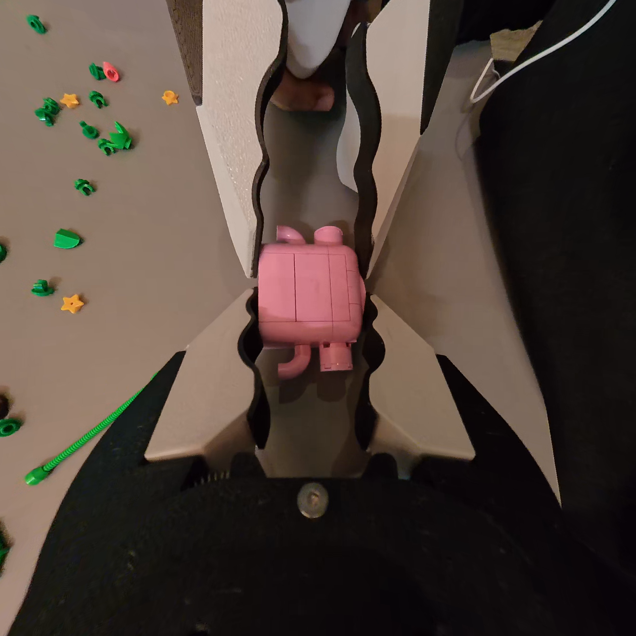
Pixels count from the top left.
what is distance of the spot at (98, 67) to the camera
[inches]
Approx. 6.8 inches.
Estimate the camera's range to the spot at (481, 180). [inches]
Approx. 7.3 inches.
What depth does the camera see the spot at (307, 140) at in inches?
Approx. 7.1 inches.
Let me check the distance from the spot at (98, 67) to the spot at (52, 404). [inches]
Approx. 8.2 inches.
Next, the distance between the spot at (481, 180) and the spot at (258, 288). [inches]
Approx. 6.9 inches.
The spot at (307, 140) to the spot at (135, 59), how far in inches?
Approx. 5.1 inches.
